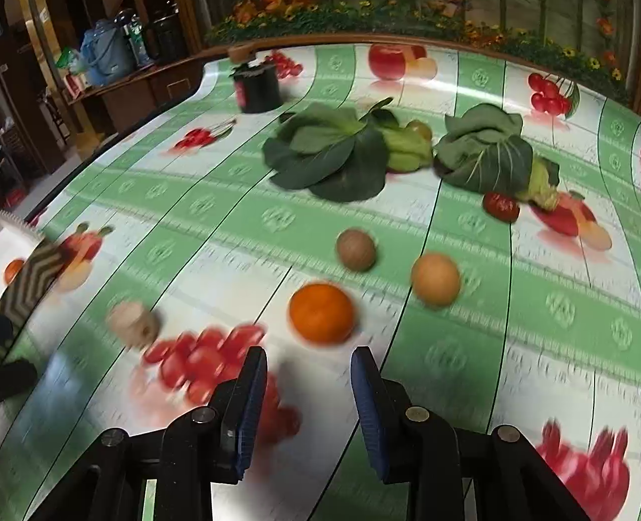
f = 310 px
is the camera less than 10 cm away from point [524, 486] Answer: Yes.
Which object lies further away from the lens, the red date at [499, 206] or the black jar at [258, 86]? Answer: The black jar.
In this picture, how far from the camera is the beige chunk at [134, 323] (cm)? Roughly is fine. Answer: 14 cm.
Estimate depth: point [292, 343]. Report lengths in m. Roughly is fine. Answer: 0.15 m.
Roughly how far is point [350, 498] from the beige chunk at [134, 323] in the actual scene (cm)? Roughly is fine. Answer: 14 cm.
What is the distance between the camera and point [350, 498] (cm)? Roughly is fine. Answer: 10 cm.
